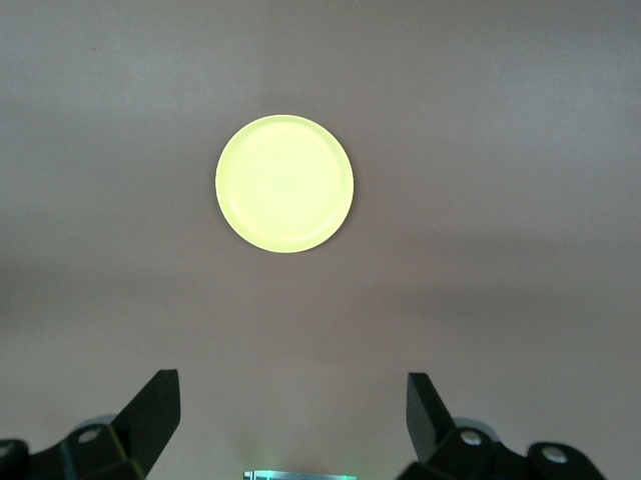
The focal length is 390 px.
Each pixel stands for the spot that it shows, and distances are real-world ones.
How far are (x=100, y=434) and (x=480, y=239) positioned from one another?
0.519 m

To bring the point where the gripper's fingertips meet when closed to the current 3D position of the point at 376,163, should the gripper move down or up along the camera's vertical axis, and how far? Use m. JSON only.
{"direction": "up", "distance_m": 0.165}

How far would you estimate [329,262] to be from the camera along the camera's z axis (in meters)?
0.550

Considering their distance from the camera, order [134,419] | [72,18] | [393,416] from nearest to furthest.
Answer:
[134,419]
[72,18]
[393,416]

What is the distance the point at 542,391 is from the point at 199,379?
51.9 cm

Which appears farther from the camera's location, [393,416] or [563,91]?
[393,416]

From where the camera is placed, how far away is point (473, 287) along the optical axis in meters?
0.552

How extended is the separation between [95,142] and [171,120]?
11.1cm

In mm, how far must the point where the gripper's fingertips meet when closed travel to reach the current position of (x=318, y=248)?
387

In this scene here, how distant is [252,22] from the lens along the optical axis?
489mm

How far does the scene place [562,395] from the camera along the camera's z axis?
1.901 ft

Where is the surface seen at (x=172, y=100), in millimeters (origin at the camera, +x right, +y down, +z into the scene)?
(-199, -187, 511)

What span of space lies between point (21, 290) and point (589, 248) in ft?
2.697

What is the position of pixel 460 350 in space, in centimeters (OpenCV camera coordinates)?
(20.2, 16.1, 57.0)

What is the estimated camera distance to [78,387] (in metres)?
0.595

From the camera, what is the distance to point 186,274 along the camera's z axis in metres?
0.558

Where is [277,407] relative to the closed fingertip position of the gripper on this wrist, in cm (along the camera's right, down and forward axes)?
(-5.9, 19.6, 43.1)

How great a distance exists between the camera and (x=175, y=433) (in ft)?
1.989

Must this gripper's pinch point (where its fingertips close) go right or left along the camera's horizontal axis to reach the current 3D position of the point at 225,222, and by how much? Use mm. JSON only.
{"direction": "left", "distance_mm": 125}

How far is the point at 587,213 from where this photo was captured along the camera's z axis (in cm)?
53.0

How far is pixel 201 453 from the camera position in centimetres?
61.5

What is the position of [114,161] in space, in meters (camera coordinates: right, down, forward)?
(-0.286, -0.110, 0.529)

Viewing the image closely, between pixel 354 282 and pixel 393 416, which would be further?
pixel 393 416

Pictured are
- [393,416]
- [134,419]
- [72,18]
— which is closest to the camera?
[134,419]

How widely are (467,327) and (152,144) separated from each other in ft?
1.681

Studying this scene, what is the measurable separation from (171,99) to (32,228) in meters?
0.277
